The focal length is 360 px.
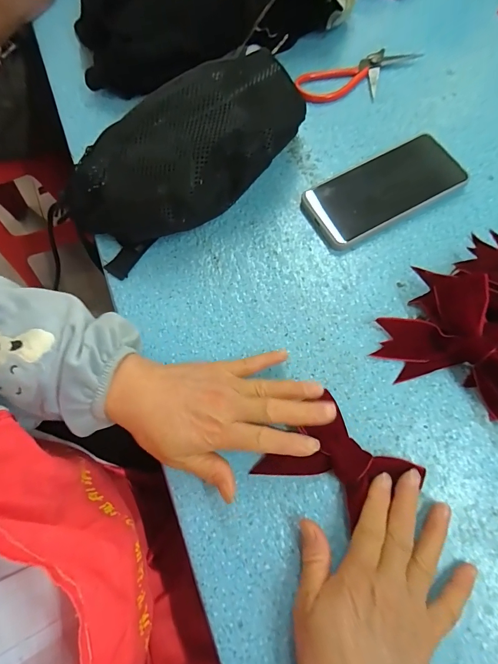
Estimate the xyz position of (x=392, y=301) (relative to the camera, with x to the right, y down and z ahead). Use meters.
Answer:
(0.138, -0.030, 0.345)

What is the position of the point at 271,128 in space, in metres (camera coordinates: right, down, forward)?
(0.020, -0.183, 0.324)

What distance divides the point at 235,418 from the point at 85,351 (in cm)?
12.1

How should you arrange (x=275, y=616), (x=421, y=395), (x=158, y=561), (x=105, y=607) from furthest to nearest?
(x=158, y=561)
(x=421, y=395)
(x=275, y=616)
(x=105, y=607)

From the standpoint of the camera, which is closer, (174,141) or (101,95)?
(174,141)

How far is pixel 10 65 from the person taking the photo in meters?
0.598

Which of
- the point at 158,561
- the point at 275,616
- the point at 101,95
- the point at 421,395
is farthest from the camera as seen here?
the point at 101,95

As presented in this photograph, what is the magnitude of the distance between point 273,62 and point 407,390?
36.3 cm

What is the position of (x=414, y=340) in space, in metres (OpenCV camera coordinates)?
(0.147, 0.008, 0.321)

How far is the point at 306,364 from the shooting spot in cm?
32.9

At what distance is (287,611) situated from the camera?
265mm

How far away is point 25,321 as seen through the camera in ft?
0.911

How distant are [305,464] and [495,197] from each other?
338 millimetres

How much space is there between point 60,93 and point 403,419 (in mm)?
550

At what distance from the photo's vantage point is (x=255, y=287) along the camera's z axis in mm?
356

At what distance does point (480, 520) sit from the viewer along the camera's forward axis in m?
0.281

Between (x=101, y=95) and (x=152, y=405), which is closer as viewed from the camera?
(x=152, y=405)

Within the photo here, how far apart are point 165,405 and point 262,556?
140mm

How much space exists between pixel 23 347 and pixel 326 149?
363mm

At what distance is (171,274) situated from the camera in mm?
365

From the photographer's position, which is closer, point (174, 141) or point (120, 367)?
point (120, 367)

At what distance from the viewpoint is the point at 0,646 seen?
0.168 m

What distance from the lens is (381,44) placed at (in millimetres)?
451
